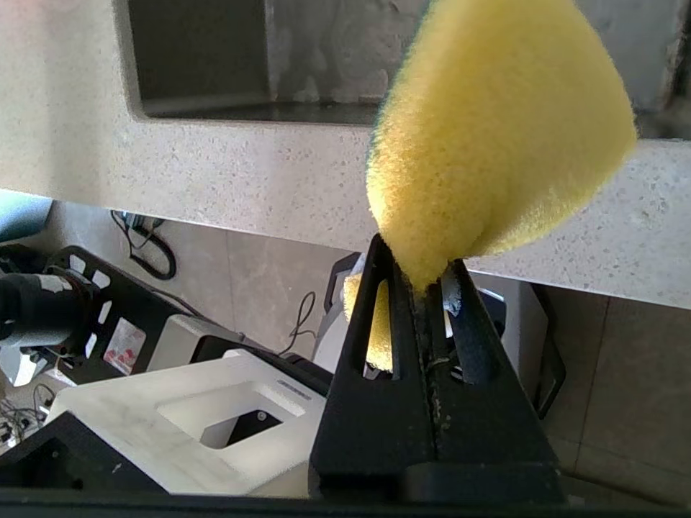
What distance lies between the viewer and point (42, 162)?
0.57 meters

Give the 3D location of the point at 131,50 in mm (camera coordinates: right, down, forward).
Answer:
(-212, -207, 470)

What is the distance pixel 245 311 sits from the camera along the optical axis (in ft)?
5.87

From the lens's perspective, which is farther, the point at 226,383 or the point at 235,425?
the point at 235,425

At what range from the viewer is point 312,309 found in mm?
1624

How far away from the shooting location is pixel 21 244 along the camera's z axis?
234.7 centimetres

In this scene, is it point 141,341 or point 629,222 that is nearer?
point 629,222

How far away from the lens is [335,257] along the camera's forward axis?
5.021 feet

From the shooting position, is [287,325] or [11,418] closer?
[287,325]

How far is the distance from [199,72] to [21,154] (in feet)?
0.83

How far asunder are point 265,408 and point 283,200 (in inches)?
8.40

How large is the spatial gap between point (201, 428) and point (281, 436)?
0.07m

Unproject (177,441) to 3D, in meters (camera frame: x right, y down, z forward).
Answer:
(-0.108, 0.118, 0.303)

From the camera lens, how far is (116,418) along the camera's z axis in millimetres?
300

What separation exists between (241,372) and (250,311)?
134.2cm

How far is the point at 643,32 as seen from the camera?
1.373 ft

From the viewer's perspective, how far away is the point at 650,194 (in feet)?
0.88
